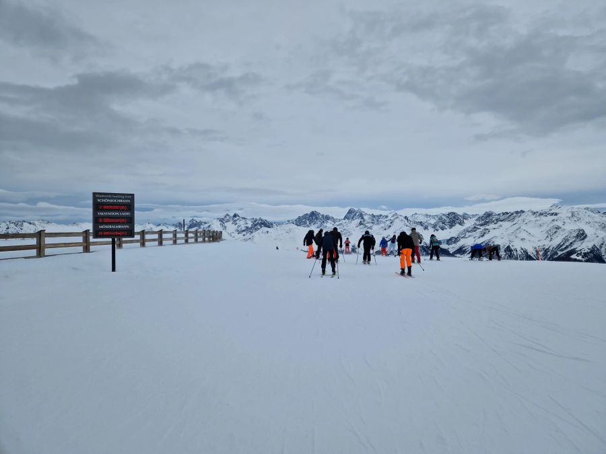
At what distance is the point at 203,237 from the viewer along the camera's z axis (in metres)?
41.3

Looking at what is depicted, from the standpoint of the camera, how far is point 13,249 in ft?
45.2

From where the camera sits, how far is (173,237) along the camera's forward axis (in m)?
30.5

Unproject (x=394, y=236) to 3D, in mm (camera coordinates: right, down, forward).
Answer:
(7432, 762, 26328)

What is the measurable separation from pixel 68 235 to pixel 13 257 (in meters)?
2.57

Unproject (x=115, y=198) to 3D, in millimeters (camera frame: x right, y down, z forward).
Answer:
(-8504, -1283, 14766)

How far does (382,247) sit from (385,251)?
18.4 inches

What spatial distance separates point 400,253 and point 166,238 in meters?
21.4

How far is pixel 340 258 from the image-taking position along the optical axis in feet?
87.0

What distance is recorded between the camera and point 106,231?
14.4 meters

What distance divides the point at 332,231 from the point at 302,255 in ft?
40.9

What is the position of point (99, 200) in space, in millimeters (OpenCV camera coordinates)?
(-9022, -1197, 14469)

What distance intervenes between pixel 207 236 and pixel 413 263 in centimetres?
3113

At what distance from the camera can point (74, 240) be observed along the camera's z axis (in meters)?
42.5

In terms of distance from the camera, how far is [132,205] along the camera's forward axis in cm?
1513

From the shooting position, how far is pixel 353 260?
24750 millimetres

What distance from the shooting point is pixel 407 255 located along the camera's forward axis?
14.2m
